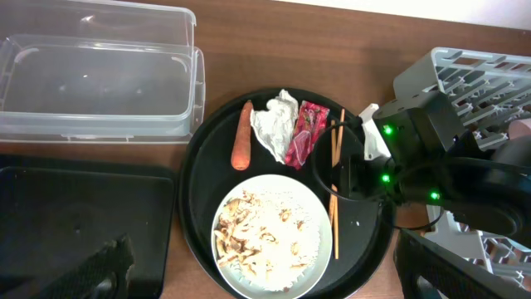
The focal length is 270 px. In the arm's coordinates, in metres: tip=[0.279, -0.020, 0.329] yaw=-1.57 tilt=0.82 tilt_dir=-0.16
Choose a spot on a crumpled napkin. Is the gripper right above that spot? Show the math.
Crumpled napkin: at (274, 124)
Spot straight below the gripper: (227, 246)
Gap right in the picture ≈ 0.069 m
Gap up in the picture ≈ 0.201 m
Picture right, in the arm's axes = (cos(yaw), sin(yaw)) = (cos(-1.57), sin(-1.57)) = (0.001, -1.000)
Picture up, in the arm's axes = (-sin(yaw), cos(yaw)) = (1.000, 0.001)
Move = gap right * picture right + gap up * picture up = 0.069 * (0.001, -1.000) + 0.201 * (1.000, 0.001) = (0.201, -0.069) m
New position = tip + move = (0.279, -0.020) + (0.201, -0.069) = (0.480, -0.089) m
Length of the move = sqrt(0.201^2 + (-0.069)^2) = 0.213 m
Lined up (within 0.02 m)? 0.213 >= 0.02, so no
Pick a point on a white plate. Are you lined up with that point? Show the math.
White plate: at (307, 266)
Spot straight below the gripper: (227, 246)
Gap right in the picture ≈ 0.124 m
Gap up in the picture ≈ -0.028 m
Picture right, in the arm's axes = (cos(yaw), sin(yaw)) = (cos(-1.57), sin(-1.57)) = (0.001, -1.000)
Picture up, in the arm's axes = (-sin(yaw), cos(yaw)) = (1.000, 0.001)
Move = gap right * picture right + gap up * picture up = 0.124 * (0.001, -1.000) + (-0.028) * (1.000, 0.001) = (-0.028, -0.124) m
New position = tip + move = (0.279, -0.020) + (-0.028, -0.124) = (0.251, -0.144) m
Length of the move = sqrt((-0.028)^2 + (-0.124)^2) = 0.127 m
Lined up (within 0.02 m)? 0.127 >= 0.02, so no
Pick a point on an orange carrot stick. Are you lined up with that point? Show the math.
Orange carrot stick: at (241, 135)
Spot straight below the gripper: (227, 246)
Gap right in the picture ≈ 0.013 m
Gap up in the picture ≈ 0.172 m
Picture right, in the arm's axes = (cos(yaw), sin(yaw)) = (cos(-1.57), sin(-1.57)) = (0.001, -1.000)
Picture up, in the arm's axes = (-sin(yaw), cos(yaw)) = (1.000, 0.001)
Move = gap right * picture right + gap up * picture up = 0.013 * (0.001, -1.000) + 0.172 * (1.000, 0.001) = (0.172, -0.013) m
New position = tip + move = (0.279, -0.020) + (0.172, -0.013) = (0.451, -0.033) m
Length of the move = sqrt(0.172^2 + (-0.013)^2) = 0.172 m
Lined up (within 0.02 m)? 0.172 >= 0.02, so no
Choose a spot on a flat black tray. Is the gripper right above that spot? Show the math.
Flat black tray: at (83, 217)
Spot straight below the gripper: (227, 246)
Gap right in the picture ≈ -0.212 m
Gap up in the picture ≈ 0.037 m
Picture right, in the arm's axes = (cos(yaw), sin(yaw)) = (cos(-1.57), sin(-1.57)) = (0.001, -1.000)
Picture up, in the arm's axes = (-sin(yaw), cos(yaw)) = (1.000, 0.001)
Move = gap right * picture right + gap up * picture up = -0.212 * (0.001, -1.000) + 0.037 * (1.000, 0.001) = (0.037, 0.212) m
New position = tip + move = (0.279, -0.020) + (0.037, 0.212) = (0.316, 0.192) m
Length of the move = sqrt(0.037^2 + 0.212^2) = 0.215 m
Lined up (within 0.02 m)? 0.215 >= 0.02, so no
